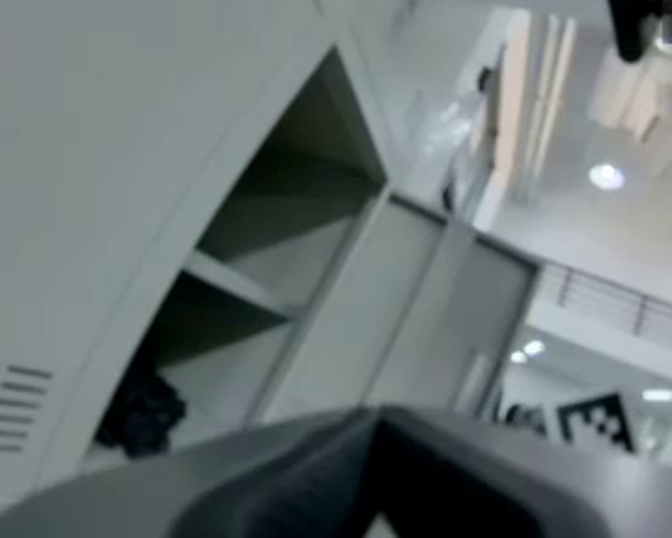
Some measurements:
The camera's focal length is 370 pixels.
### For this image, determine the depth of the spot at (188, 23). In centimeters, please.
The estimated depth of the spot at (188, 23) from the camera is 17.3 cm.

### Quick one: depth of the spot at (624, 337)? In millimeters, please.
The z-distance from the camera to the spot at (624, 337) is 4780 mm.

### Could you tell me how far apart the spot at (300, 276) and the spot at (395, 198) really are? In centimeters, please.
A string stretched from the spot at (300, 276) to the spot at (395, 198) would measure 18.0 cm.

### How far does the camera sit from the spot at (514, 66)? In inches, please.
Seen from the camera, the spot at (514, 66) lies at a depth of 139.4 in.

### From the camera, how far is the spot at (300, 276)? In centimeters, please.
The camera sees the spot at (300, 276) at a depth of 54.5 cm.

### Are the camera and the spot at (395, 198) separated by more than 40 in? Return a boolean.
false

